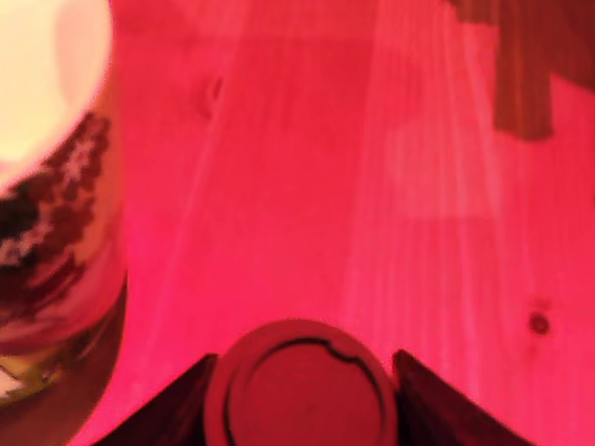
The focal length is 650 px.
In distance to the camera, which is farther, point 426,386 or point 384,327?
point 384,327

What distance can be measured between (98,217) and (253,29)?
0.13m

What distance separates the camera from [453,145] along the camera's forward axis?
0.20 meters

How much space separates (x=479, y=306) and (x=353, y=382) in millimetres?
71

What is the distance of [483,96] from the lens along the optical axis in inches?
8.57

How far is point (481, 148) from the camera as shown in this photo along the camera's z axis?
20.5 cm

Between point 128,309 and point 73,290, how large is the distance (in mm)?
42

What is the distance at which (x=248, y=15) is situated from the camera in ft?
0.73

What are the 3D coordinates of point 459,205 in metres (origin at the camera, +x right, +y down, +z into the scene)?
(0.047, -0.005, 0.192)

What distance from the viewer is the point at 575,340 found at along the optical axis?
0.568 ft

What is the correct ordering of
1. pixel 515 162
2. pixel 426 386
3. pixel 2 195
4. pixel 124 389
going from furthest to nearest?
pixel 515 162 > pixel 124 389 > pixel 426 386 > pixel 2 195

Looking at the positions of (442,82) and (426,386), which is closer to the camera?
(426,386)

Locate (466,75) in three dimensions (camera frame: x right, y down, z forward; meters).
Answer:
(0.057, -0.050, 0.222)

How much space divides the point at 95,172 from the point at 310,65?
125mm

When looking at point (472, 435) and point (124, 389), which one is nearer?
point (472, 435)

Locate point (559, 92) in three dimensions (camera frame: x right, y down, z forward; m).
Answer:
(0.088, -0.044, 0.224)

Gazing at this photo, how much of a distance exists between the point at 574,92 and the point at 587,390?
0.348 feet

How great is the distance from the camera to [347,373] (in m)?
0.12

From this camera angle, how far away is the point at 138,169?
18.3 centimetres

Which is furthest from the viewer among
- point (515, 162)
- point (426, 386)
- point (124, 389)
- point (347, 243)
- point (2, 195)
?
point (515, 162)

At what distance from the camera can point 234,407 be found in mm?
108

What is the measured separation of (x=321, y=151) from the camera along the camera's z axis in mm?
196

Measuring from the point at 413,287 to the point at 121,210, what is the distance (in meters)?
0.08
